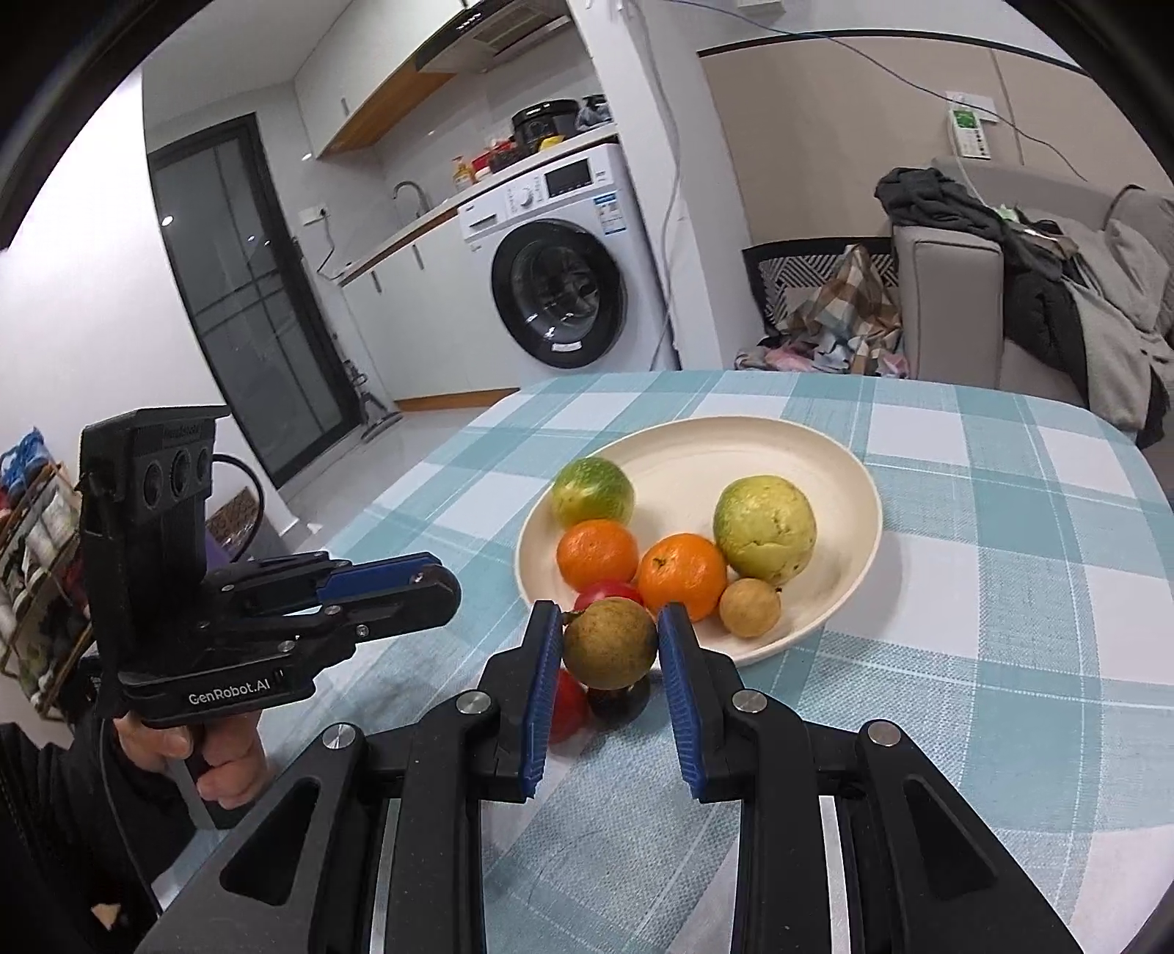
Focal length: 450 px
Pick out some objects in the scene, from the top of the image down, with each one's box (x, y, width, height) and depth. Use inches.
1. white washing machine: [459, 144, 220, 241]; 49.6 in
2. cream round plate: [514, 417, 368, 247]; 11.7 in
3. green citrus fruit: [552, 456, 83, 72]; 9.3 in
4. green citrus fruit: [713, 476, 104, 110]; 7.1 in
5. red fruit: [574, 580, 70, 31]; 7.7 in
6. red fruit: [550, 668, 39, 75]; 6.5 in

